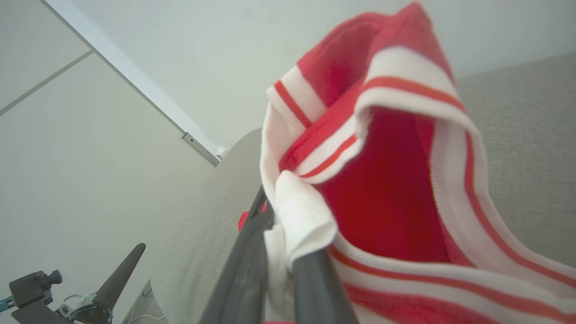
In three-dimensional space, how far apart are point (235, 202) and point (201, 200), in centimetres? Leave out the unit.

10.6

Of point (235, 202) and point (201, 200), is the latter farther from the camera? True or false?

true

What distance separates point (534, 139) from the camera, in centimetres? Leave out the unit.

16.4

